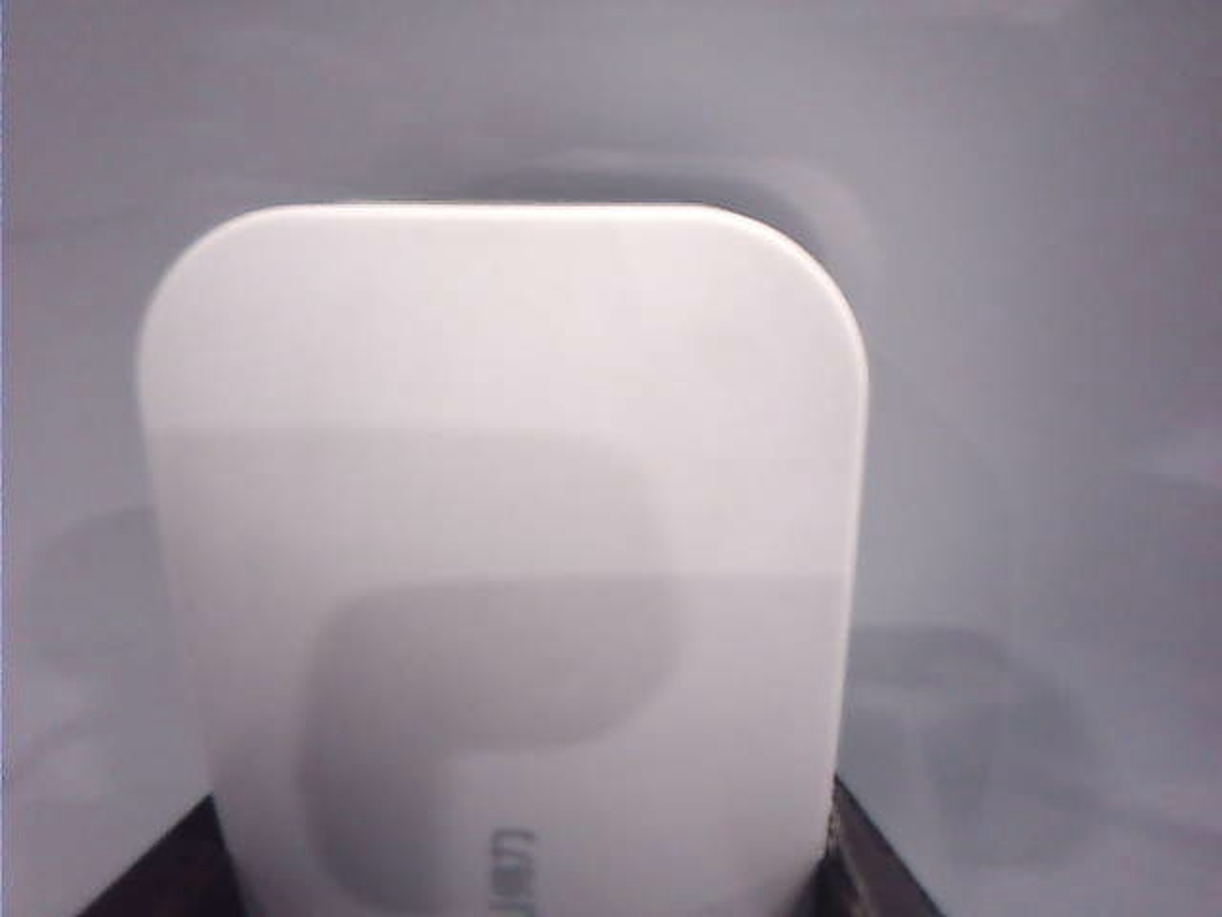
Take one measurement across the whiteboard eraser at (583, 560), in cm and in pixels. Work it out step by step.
Actual size ≈ 6.1 cm
Opposite edges: (163, 560), (854, 560)
Size in the image = 854 - 163 = 691 px
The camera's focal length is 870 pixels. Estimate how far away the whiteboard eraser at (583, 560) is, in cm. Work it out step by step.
Distance = focal length × actual size / size in the image = 870 × 6.1 / 691 = 7.7 cm
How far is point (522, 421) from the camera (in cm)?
7.4
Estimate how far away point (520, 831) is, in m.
0.085
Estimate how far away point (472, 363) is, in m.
0.073
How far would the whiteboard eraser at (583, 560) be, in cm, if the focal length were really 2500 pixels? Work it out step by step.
Distance = focal length × actual size / size in the image = 2500 × 6.1 / 691 = 22.1 cm
